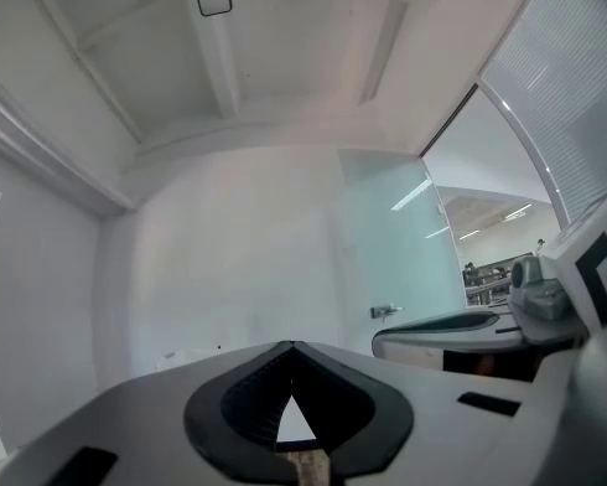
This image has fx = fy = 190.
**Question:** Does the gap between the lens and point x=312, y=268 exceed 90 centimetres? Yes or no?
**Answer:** Yes

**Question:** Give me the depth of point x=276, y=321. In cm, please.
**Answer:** 120.4

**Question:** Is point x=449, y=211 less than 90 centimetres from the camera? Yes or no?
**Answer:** No

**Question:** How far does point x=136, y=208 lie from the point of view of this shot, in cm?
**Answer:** 135.1

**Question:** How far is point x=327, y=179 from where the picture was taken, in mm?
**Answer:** 1543

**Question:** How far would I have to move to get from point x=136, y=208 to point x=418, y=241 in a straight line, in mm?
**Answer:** 2479

